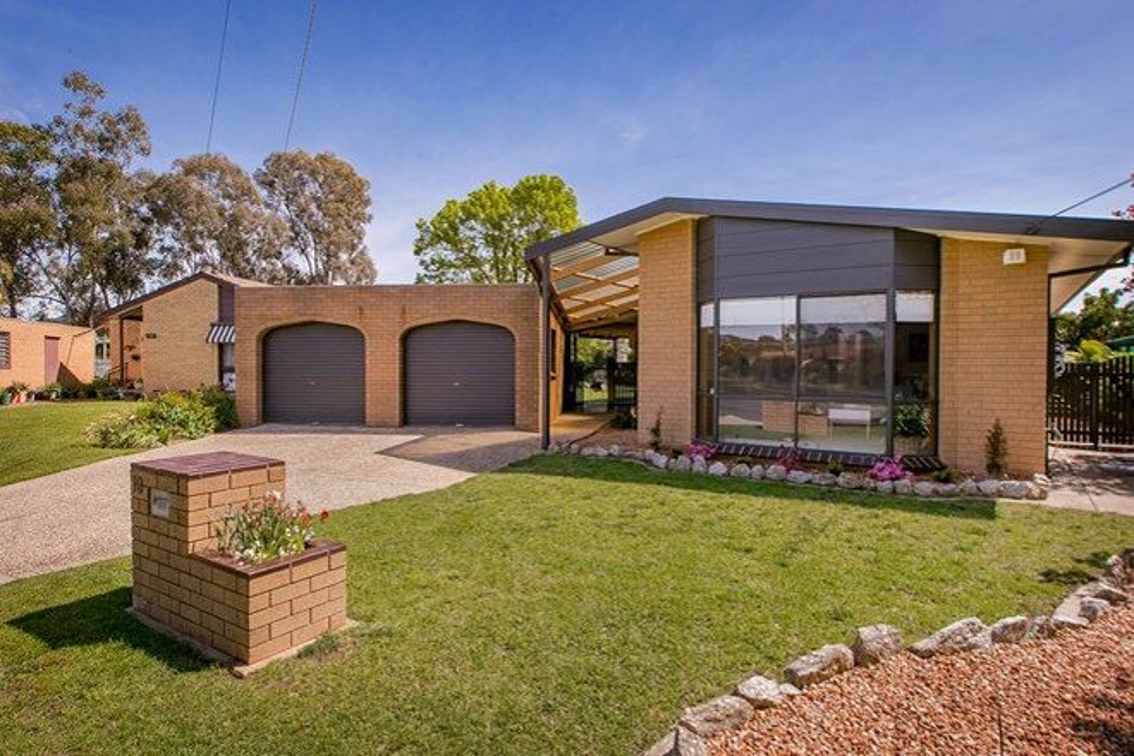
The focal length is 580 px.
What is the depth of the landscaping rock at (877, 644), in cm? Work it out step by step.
Endpoints: (851, 646), (903, 646)
Real size ≈ 28.4 cm
Size in pixels = 903 - 851 = 52 px
Depth = focal length × real size / size in pixels = 580 × 28.4 / 52 = 316.8 cm
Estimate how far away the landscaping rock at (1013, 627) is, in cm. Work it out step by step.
Endpoints: (989, 631), (1031, 627)
Real size ≈ 24.3 cm
Size in pixels = √((1031 - 989)² + (631 - 627)²) = 42 px
Depth = focal length × real size / size in pixels = 580 × 24.3 / 42 = 335.6 cm
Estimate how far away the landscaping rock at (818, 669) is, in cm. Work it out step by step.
Endpoints: (785, 680), (852, 650)
Real size ≈ 38.2 cm
Size in pixels = √((852 - 785)² + (680 - 650)²) = 73 px
Depth = focal length × real size / size in pixels = 580 × 38.2 / 73 = 303.5 cm
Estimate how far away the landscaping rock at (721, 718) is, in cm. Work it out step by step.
Endpoints: (685, 727), (750, 703)
Real size ≈ 31.1 cm
Size in pixels = √((750 - 685)² + (727 - 703)²) = 69 px
Depth = focal length × real size / size in pixels = 580 × 31.1 / 69 = 261.4 cm
